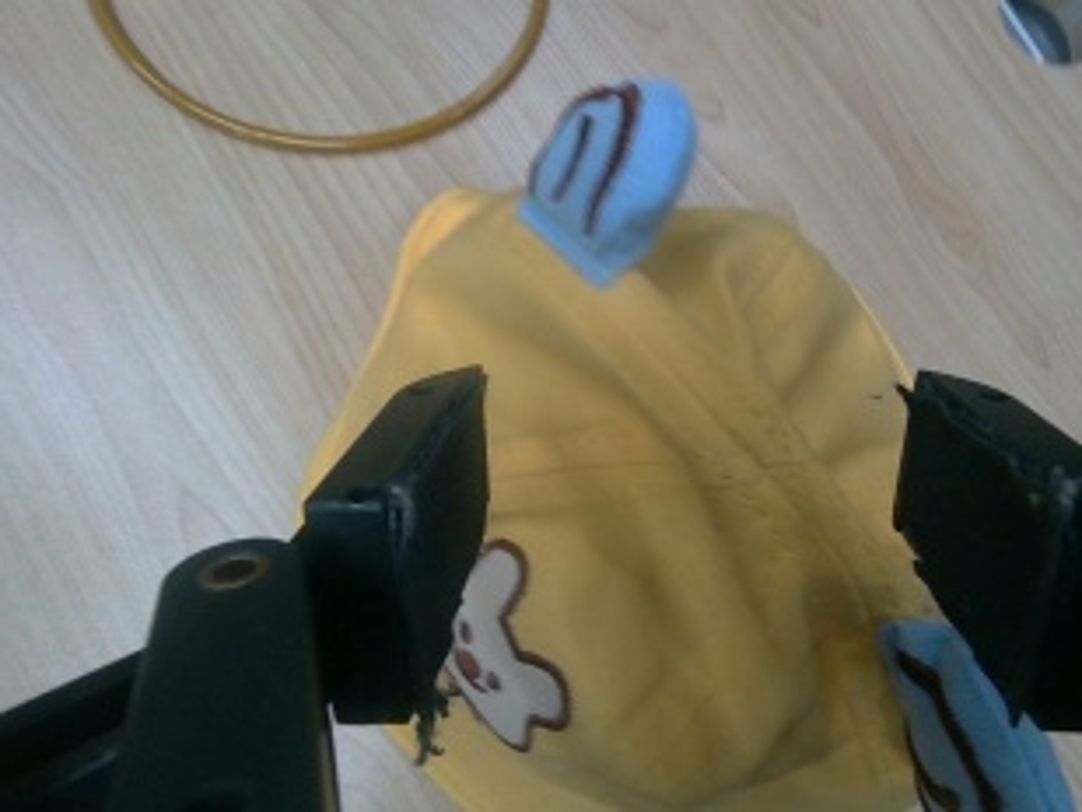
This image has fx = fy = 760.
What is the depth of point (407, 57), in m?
0.271
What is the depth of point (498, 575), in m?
0.152
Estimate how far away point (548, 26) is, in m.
0.285
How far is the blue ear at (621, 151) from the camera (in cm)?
13.2
